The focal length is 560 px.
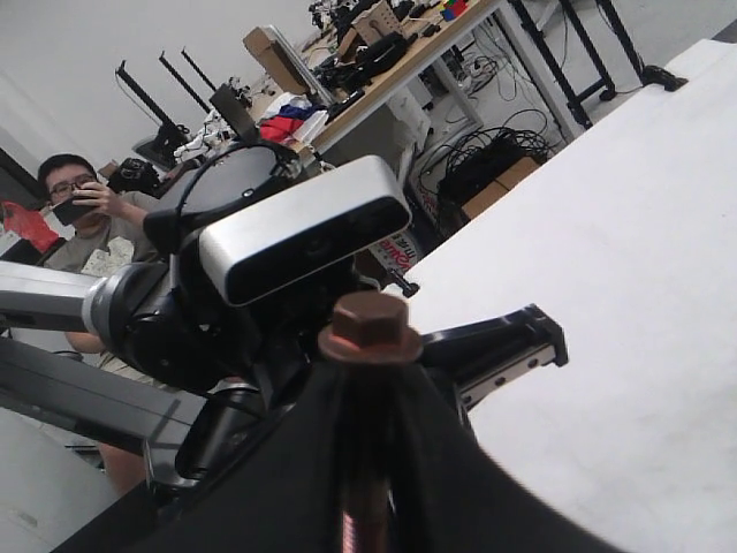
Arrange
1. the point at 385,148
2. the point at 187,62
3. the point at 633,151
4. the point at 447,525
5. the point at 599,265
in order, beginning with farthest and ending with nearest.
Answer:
the point at 187,62 → the point at 385,148 → the point at 633,151 → the point at 599,265 → the point at 447,525

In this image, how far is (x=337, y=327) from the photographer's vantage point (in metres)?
0.115

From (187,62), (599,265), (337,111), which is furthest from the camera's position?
(187,62)

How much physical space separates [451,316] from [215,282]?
1.489ft

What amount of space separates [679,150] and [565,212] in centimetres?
12.6

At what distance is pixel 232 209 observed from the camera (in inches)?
8.56

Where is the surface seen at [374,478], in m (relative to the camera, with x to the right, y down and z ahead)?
(0.001, 0.047, 0.118)

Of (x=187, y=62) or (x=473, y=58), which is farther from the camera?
(x=187, y=62)

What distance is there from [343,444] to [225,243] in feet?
0.316

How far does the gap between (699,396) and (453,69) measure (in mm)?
3019

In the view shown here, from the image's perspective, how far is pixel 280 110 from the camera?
6.332ft

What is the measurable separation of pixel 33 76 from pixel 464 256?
150.43 inches

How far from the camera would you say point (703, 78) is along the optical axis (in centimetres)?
65.0

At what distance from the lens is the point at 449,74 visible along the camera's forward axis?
290.8 centimetres

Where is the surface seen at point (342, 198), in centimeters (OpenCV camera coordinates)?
(-0.9, -1.8, 19.3)

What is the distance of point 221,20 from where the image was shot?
367.4 cm

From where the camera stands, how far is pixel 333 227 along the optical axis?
19.1 cm

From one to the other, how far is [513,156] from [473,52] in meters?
1.539

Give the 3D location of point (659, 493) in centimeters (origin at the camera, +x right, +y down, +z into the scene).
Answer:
(18.0, 15.0, 35.3)

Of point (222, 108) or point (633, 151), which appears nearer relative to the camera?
point (633, 151)

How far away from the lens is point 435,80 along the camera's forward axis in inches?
135.15

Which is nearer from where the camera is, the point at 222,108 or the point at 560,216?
the point at 560,216

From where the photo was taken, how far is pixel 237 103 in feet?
6.530
